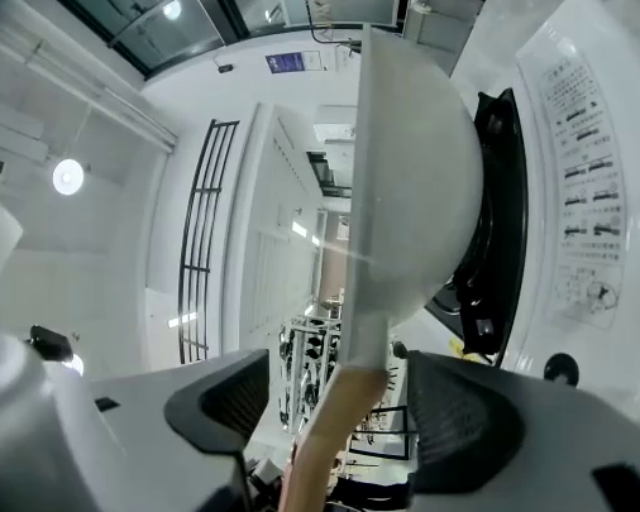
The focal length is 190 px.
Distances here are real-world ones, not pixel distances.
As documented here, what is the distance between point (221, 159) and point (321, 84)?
6.521ft

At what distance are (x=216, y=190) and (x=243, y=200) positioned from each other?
0.636 metres

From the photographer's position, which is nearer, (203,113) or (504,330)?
(504,330)

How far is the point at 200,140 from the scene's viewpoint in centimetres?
309.4

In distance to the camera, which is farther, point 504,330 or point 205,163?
point 205,163

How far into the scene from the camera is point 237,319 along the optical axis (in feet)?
8.895

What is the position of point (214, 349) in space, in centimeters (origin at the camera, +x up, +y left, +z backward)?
(-150.6, 174.4, -275.6)

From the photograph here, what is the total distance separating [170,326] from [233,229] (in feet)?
7.565

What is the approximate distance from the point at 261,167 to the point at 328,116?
127.7 centimetres

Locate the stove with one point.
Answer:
(584, 191)

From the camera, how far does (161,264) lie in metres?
3.092

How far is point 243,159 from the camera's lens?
8.964ft

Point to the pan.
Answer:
(415, 178)

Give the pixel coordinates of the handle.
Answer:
[311,472]

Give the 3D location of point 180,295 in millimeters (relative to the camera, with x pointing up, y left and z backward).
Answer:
(-660, 2438, -2935)

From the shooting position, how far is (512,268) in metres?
0.092

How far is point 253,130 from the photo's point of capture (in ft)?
8.899

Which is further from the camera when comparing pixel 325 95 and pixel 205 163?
pixel 205 163

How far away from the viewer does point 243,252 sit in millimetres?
2701

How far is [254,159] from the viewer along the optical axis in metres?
2.697
